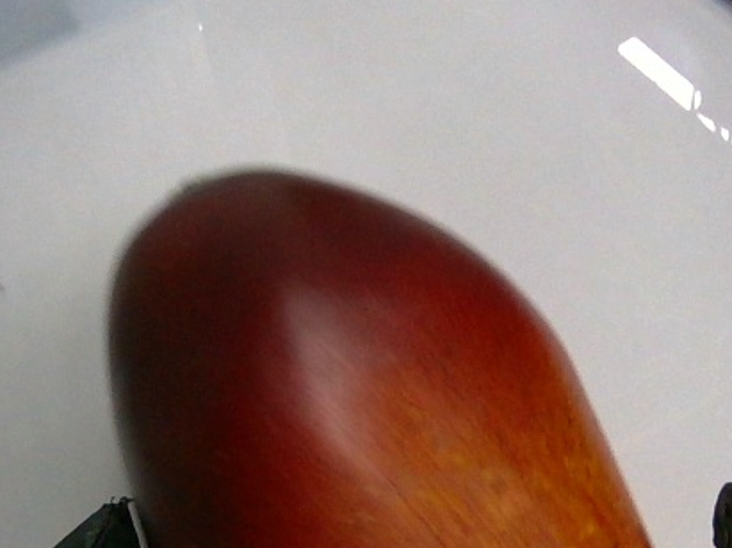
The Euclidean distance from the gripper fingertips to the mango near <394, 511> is 2.9 cm.
